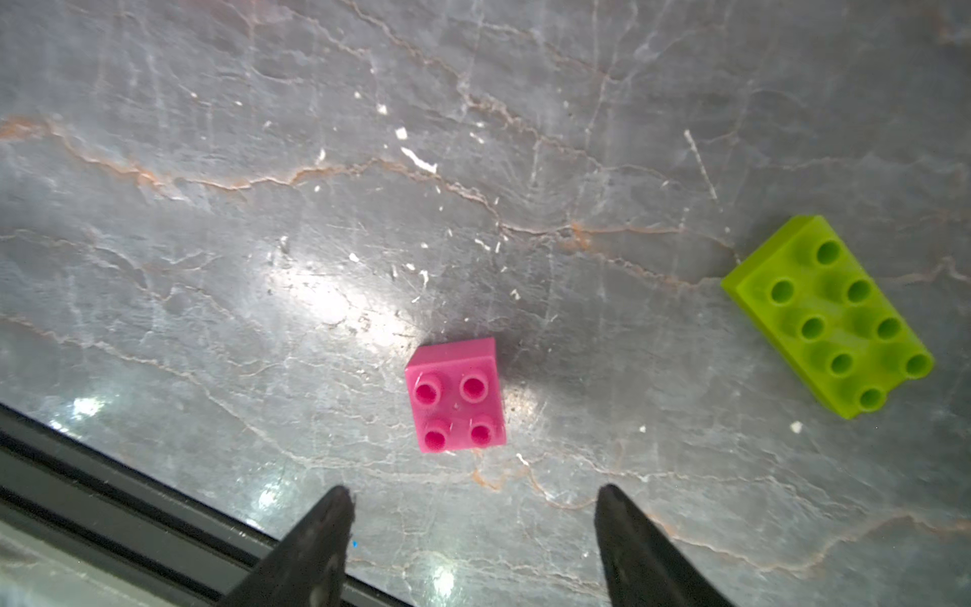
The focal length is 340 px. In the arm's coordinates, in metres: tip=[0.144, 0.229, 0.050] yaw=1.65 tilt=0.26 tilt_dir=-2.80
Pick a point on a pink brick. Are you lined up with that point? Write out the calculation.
Pink brick: at (455, 395)
Going straight down, the gripper lands at: (482, 447)
Gap right in the picture: about -0.010 m
Gap up in the picture: about 0.016 m
Picture right, in the arm's axes = (cos(yaw), sin(yaw)) = (cos(1.65), sin(1.65)) = (-0.079, 0.997)
Picture up, in the arm's axes = (-sin(yaw), cos(yaw)) = (-0.997, -0.079)
Move = gap right * picture right + gap up * picture up = -0.010 * (-0.079, 0.997) + 0.016 * (-0.997, -0.079) = (-0.015, -0.011) m
Target = tip + move = (0.144, 0.229) + (-0.015, -0.011) = (0.129, 0.218) m
Distance to move = sqrt((-0.015)^2 + (-0.011)^2) = 0.019 m
Lined up (within 0.02 m)? 0.019 < 0.02, so yes
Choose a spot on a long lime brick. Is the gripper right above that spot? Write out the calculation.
Long lime brick: at (827, 315)
Going straight down, the gripper lands at: (482, 447)
Gap right in the picture: about 0.111 m
Gap up in the picture: about 0.042 m
Picture right, in the arm's axes = (cos(yaw), sin(yaw)) = (cos(1.65), sin(1.65)) = (-0.079, 0.997)
Picture up, in the arm's axes = (-sin(yaw), cos(yaw)) = (-0.997, -0.079)
Move = gap right * picture right + gap up * picture up = 0.111 * (-0.079, 0.997) + 0.042 * (-0.997, -0.079) = (-0.051, 0.107) m
Target = tip + move = (0.144, 0.229) + (-0.051, 0.107) = (0.093, 0.336) m
Distance to move = sqrt((-0.051)^2 + 0.107^2) = 0.119 m
Lined up (within 0.02 m)? 0.119 >= 0.02, so no
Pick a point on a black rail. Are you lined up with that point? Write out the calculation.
Black rail: at (105, 505)
Going straight down, the gripper lands at: (482, 447)
Gap right in the picture: about -0.179 m
Gap up in the picture: about -0.053 m
Picture right, in the arm's axes = (cos(yaw), sin(yaw)) = (cos(1.65), sin(1.65)) = (-0.079, 0.997)
Picture up, in the arm's axes = (-sin(yaw), cos(yaw)) = (-0.997, -0.079)
Move = gap right * picture right + gap up * picture up = -0.179 * (-0.079, 0.997) + (-0.053) * (-0.997, -0.079) = (0.067, -0.174) m
Target = tip + move = (0.144, 0.229) + (0.067, -0.174) = (0.211, 0.055) m
Distance to move = sqrt(0.067^2 + (-0.174)^2) = 0.186 m
Lined up (within 0.02 m)? 0.186 >= 0.02, so no
